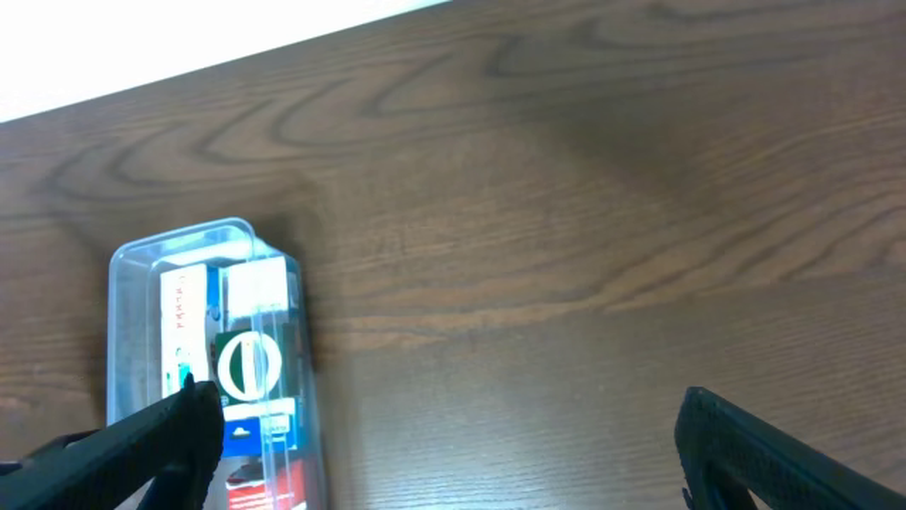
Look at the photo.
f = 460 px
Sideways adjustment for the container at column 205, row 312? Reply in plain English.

Something like 21.2 centimeters left.

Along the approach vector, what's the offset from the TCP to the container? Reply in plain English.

That'd be 26.5 centimeters.

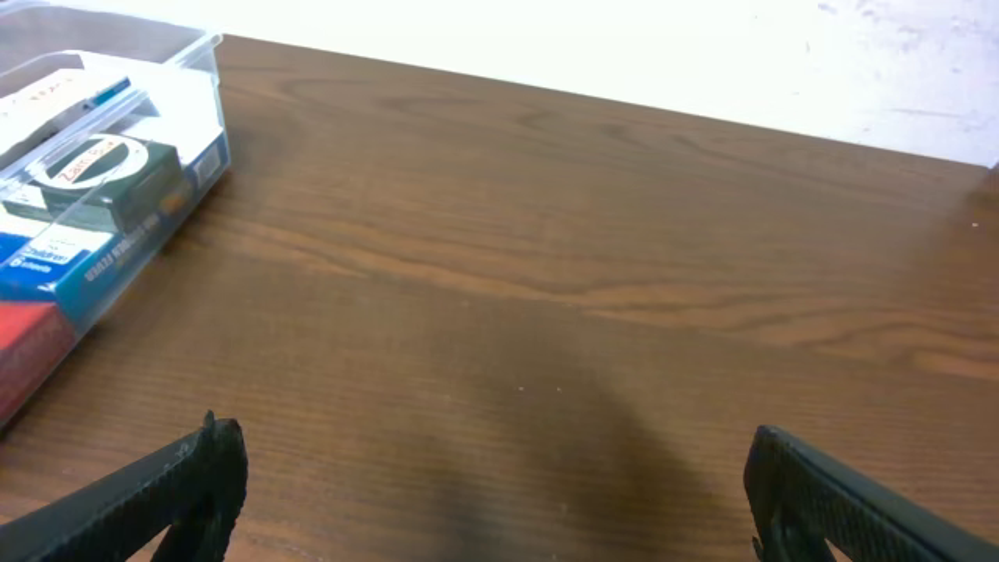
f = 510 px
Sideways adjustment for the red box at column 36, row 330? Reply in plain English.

Something like 21.2 centimeters left.

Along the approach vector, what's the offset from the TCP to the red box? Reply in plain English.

That'd be 12.7 centimeters.

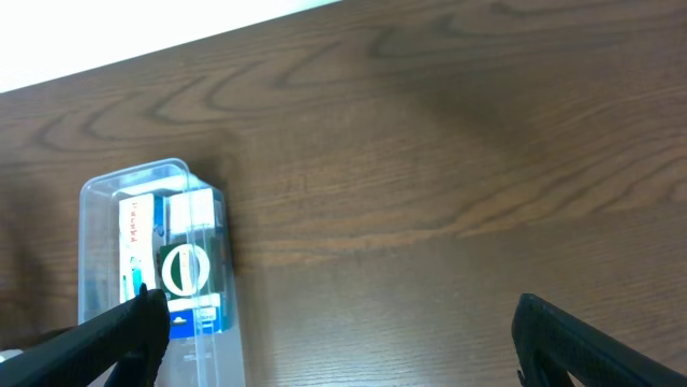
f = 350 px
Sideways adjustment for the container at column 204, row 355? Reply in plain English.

Something like 15.2 centimeters left.

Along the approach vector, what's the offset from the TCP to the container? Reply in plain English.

That'd be 20.1 centimeters.

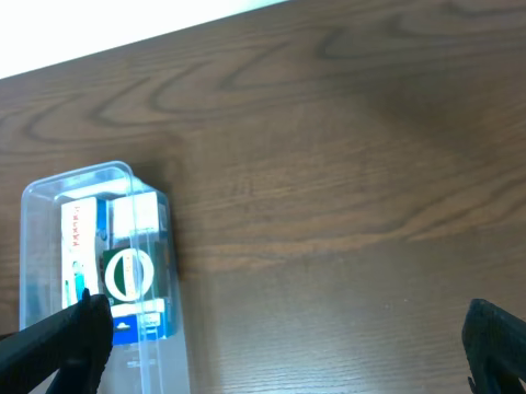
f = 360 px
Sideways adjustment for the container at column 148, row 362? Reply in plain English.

Something like 15.2 centimeters left.

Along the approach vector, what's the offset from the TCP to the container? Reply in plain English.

That'd be 20.1 centimeters.

